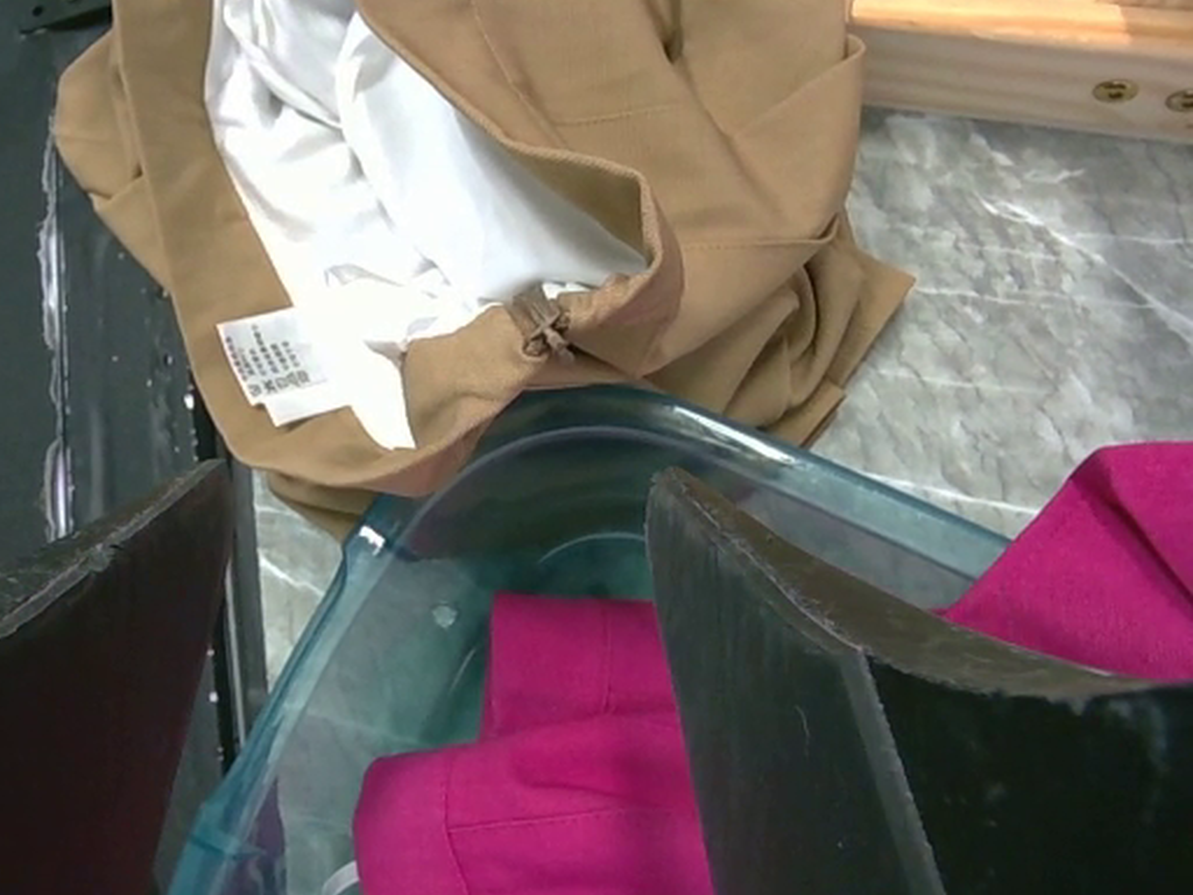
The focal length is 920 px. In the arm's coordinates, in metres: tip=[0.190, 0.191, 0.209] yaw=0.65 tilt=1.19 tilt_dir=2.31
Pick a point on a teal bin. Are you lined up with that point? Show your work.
Teal bin: pixel (544, 513)
Going straight down, the gripper lands at: (571, 583)
Error right in the image ~ -0.005 m
Error up in the image ~ 0.021 m
Image right, in the arm's axes = (cos(yaw), sin(yaw)) = (cos(0.65), sin(0.65)) = (0.796, 0.605)
Image up, in the arm's axes = (-sin(yaw), cos(yaw)) = (-0.605, 0.796)
Move = error right * image right + error up * image up = -0.005 * (0.796, 0.605) + 0.021 * (-0.605, 0.796) = (-0.017, 0.014) m
Target = tip + move = (0.190, 0.191) + (-0.017, 0.014) = (0.173, 0.205) m
Distance to move = sqrt((-0.017)**2 + 0.014**2) = 0.022 m
Lined up (within 0.02 m)? 0.022 >= 0.02, so no
